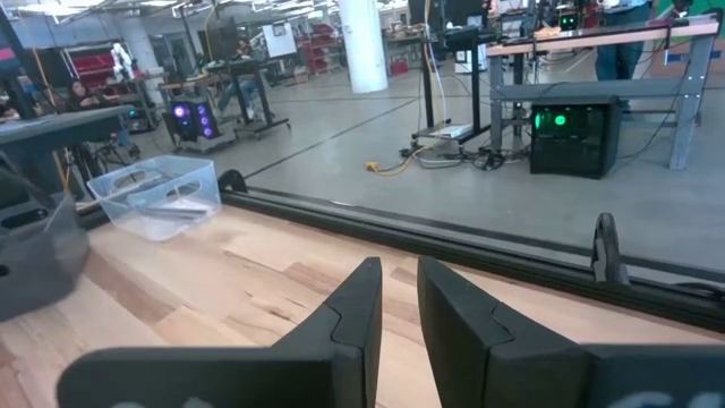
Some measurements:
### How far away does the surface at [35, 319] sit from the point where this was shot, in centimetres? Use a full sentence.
The depth of the surface at [35, 319] is 41.7 cm.

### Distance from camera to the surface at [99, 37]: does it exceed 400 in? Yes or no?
no

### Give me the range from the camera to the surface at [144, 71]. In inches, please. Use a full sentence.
Measured from the camera, the surface at [144, 71] is 165.8 in away.

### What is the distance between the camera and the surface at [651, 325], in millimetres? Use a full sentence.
The estimated depth of the surface at [651, 325] from the camera is 280 mm.

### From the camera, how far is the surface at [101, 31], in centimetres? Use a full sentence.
The surface at [101, 31] sits 403.2 cm from the camera.

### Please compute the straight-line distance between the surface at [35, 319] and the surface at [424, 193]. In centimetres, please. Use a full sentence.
Measured point to point, the surface at [35, 319] and the surface at [424, 193] are 229.7 cm apart.

